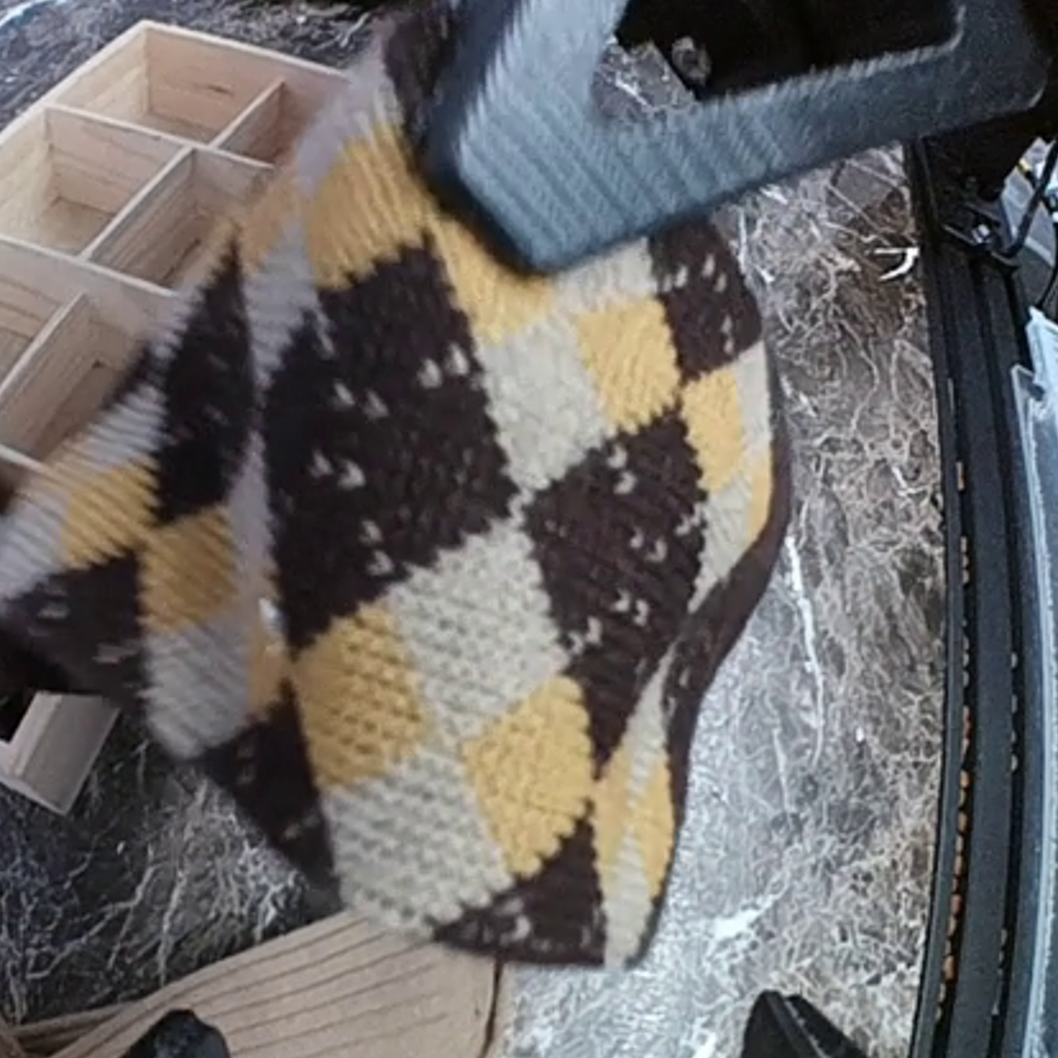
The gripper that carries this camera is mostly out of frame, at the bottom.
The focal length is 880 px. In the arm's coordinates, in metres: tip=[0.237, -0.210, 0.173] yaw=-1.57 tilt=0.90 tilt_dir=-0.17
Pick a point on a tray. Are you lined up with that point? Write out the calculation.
Tray: at (6, 305)
Spot straight below the gripper: (382, 1021)
Error right in the image ≈ -0.156 m
Error up in the image ≈ 0.237 m
Image right, in the arm's axes = (cos(yaw), sin(yaw)) = (cos(-1.57), sin(-1.57)) = (0.001, -1.000)
Image up, in the arm's axes = (-sin(yaw), cos(yaw)) = (1.000, 0.001)
Move = error right * image right + error up * image up = -0.156 * (0.001, -1.000) + 0.237 * (1.000, 0.001) = (0.237, 0.156) m
Target = tip + move = (0.237, -0.210) + (0.237, 0.156) = (0.474, -0.054) m
Distance to move = sqrt(0.237^2 + 0.156^2) = 0.284 m
Lined up (within 0.02 m)? 0.284 >= 0.02, so no
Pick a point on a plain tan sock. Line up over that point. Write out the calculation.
Plain tan sock: at (356, 1026)
Spot straight below the gripper: (382, 1021)
Error right in the image ≈ -0.007 m
Error up in the image ≈ -0.001 m
Image right, in the arm's axes = (cos(yaw), sin(yaw)) = (cos(-1.57), sin(-1.57)) = (0.001, -1.000)
Image up, in the arm's axes = (-sin(yaw), cos(yaw)) = (1.000, 0.001)
Move = error right * image right + error up * image up = -0.007 * (0.001, -1.000) + (-0.001) * (1.000, 0.001) = (-0.001, 0.007) m
Target = tip + move = (0.237, -0.210) + (-0.001, 0.007) = (0.236, -0.203) m
Distance to move = sqrt((-0.001)^2 + 0.007^2) = 0.007 m
Lined up to begin with (within 0.02 m)? 0.007 < 0.02, so yes
